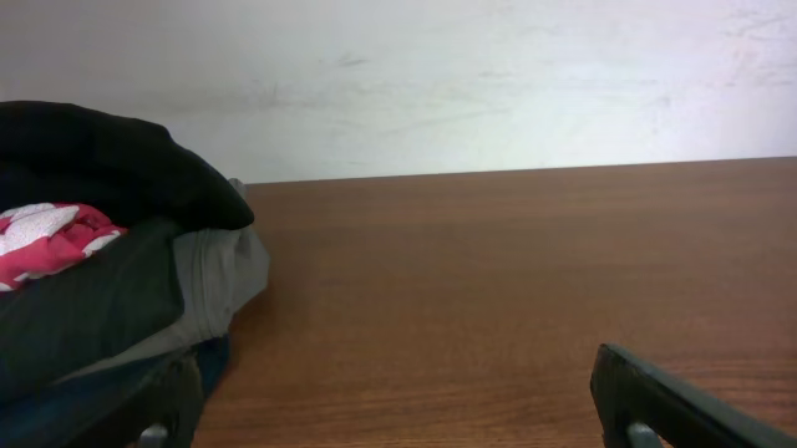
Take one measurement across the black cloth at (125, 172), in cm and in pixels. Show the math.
Actual size ≈ 7.9 cm
Endpoints: (119, 224), (132, 119)
Size in the image = √((132 - 119)² + (224 - 119)²) = 106 px
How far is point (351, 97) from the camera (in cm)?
57.5
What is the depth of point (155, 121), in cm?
58.4
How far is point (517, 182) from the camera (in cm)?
59.5
